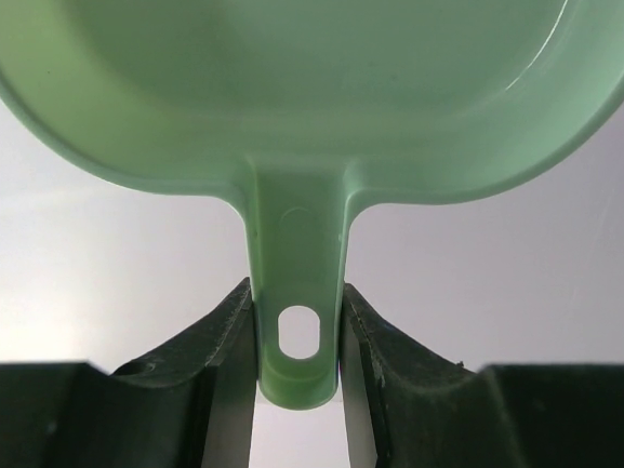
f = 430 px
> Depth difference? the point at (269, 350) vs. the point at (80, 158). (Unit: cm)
2.6 centimeters
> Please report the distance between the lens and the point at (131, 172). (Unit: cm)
9.9 centimeters
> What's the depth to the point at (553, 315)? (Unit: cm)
39.4 centimeters
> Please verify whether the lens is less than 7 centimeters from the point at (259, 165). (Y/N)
N
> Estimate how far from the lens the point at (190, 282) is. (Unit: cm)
41.4 centimeters
